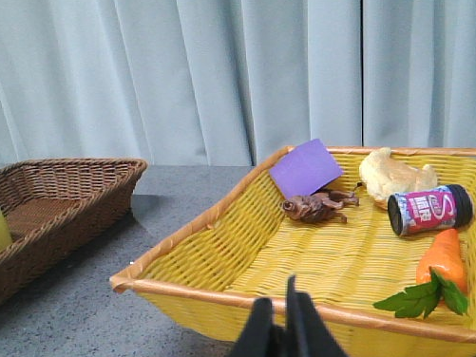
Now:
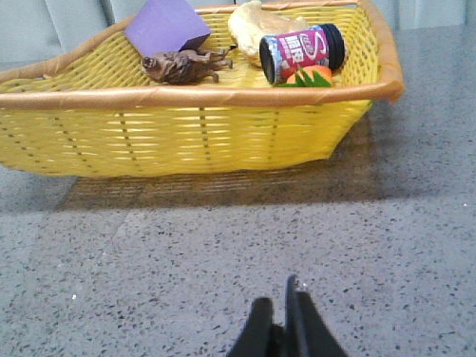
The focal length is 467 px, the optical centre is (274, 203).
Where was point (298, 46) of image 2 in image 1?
[427, 207]
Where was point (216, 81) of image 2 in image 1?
[344, 223]
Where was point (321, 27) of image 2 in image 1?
[450, 188]
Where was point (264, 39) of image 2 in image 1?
[394, 197]
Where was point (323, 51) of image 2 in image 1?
[450, 213]
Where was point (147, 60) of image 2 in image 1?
[287, 204]
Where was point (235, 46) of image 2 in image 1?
[362, 184]
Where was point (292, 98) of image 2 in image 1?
[436, 335]
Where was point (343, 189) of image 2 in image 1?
out of view
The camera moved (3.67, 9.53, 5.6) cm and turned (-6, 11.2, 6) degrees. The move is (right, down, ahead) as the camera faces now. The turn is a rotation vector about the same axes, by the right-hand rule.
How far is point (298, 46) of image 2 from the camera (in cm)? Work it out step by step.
Same point in image 1: (427, 207)
Lens distortion: small
Corrected for the turn = (427, 207) rotated by (6, -11.2, -6) degrees = (329, 148)
Shift in y = 148 − 46 = 102 px
Pixels from centre = 148 − 203 = -55 px
Depth = (focal length × move down − pixels from centre × move ahead) ÷ shift = (467 × 9.53 − (-55) × 5.6) ÷ 102 = (4450.51 − (-308)) ÷ 102 = 4758.51 ÷ 102 = 46.7 cm
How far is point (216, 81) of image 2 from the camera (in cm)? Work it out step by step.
Same point in image 1: (344, 223)
Lens distortion: small
Corrected for the turn = (344, 223) rotated by (6, -11.2, -6) degrees = (251, 171)
Shift in y = 171 − 81 = 90 px
Pixels from centre = 171 − 203 = -32 px
Depth = (focal length × move down − pixels from centre × move ahead) ÷ shift = (467 × 9.53 − (-32) × 5.6) ÷ 90 = (4450.51 − (-179.2)) ÷ 90 = 4629.71 ÷ 90 = 51.4 cm
